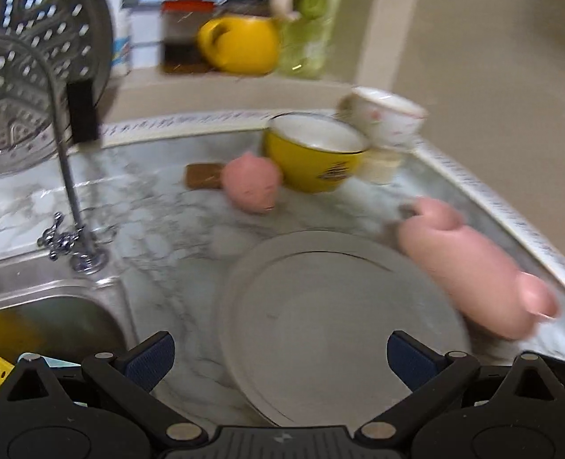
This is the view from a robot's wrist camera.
the steel sink at (x=20, y=314) camera depth:
25.4 centimetres.
nearer of pixel (x=402, y=117) and pixel (x=373, y=274):
Pixel (x=373, y=274).
3D distance between pixel (x=145, y=142) and the curved tap at (x=64, y=159):
16.6 centimetres.
distance from the grey-white plate at (x=343, y=323) to pixel (x=338, y=262):
6.4 centimetres.
the curved tap at (x=64, y=159) distance to camera:
23.1 centimetres.
depth to the grey-white plate at (x=343, y=323):
28.0 centimetres.
